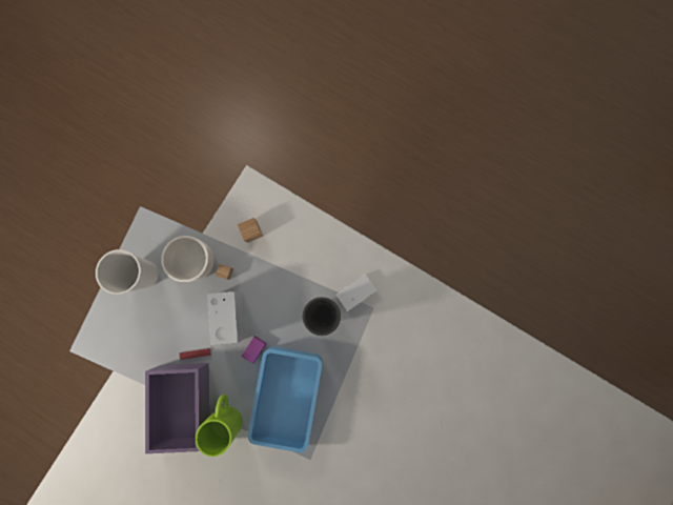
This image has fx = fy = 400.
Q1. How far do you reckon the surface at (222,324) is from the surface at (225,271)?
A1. 120 mm

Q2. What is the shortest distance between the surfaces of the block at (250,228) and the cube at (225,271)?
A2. 66 mm

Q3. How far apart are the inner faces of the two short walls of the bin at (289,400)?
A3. 181 mm

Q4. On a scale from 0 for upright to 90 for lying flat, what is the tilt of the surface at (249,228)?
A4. 89°

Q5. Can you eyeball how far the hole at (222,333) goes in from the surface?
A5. 4 mm

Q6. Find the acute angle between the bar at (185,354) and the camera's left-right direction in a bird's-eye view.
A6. 8°

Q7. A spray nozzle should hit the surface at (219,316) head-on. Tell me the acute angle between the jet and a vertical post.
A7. 1°

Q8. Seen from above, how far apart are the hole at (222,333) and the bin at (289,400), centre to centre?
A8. 189 mm

